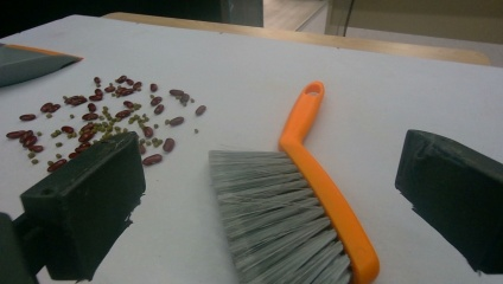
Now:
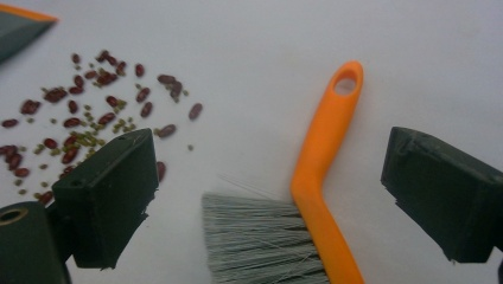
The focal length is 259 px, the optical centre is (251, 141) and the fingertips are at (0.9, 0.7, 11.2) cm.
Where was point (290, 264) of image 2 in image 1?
[286, 194]
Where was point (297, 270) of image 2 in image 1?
[292, 197]
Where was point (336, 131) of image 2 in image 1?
[309, 114]
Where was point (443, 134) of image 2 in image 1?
[383, 123]
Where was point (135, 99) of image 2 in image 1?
[149, 104]
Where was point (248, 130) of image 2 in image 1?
[243, 121]
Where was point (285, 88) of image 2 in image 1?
[269, 98]
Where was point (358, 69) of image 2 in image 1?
[321, 84]
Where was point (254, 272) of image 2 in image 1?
[256, 200]
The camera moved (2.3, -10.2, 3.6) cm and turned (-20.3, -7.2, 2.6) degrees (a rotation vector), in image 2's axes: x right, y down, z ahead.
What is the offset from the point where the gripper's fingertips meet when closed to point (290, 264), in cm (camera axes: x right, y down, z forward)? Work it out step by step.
In image 1: (286, 194)
Lens distortion: small
Without the rotation = (286, 194) rotated by (20.3, 7.2, -2.6) degrees = (320, 99)
Shift in y = 99 - 264 = -165 px
Pixels from centre = 99 - 141 = -42 px
Depth = (focal length × move down - pixels from centre × move ahead) / shift = (259 × (-10.2) - (-42) × 3.6) / (-165) = (-2641.8 - (-151.2)) / (-165) = -2490.6 / (-165) = 15.1 cm
Right of the camera = (x - centre x) × depth / focal length = (290 - 251) × 15.1 / 259 = 2.3 cm
Down from the camera = (y - centre y) × depth / focal length = (264 - 141) × 15.1 / 259 = 7.2 cm
From the fingertips = (right, down, depth) - fingertips = (2.3, 7.2, 15.1) - (0.9, 0.7, 11.2) = (1.4, 6.5, 3.9) cm
Is that point where the fingertips would close? no
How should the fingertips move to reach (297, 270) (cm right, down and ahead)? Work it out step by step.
In image 1: (292, 197)
Lens distortion: small
Without the rotation = (292, 197) rotated by (20.3, 7.2, -2.6) degrees = (326, 102)
Shift in y = 102 - 270 = -168 px
Pixels from centre = 102 - 141 = -39 px
Depth = (focal length × move down - pixels from centre × move ahead) / shift = (259 × (-10.2) - (-39) × 3.6) / (-168) = (-2641.8 - (-140.4)) / (-168) = -2501.4 / (-168) = 14.9 cm
Right of the camera = (x - centre x) × depth / focal length = (297 - 251) × 14.9 / 259 = 2.6 cm
Down from the camera = (y - centre y) × depth / focal length = (270 - 141) × 14.9 / 259 = 7.4 cm
From the fingertips = (right, down, depth) - fingertips = (2.6, 7.4, 14.9) - (0.9, 0.7, 11.2) = (1.7, 6.7, 3.7) cm
Is that point where the fingertips would close? no
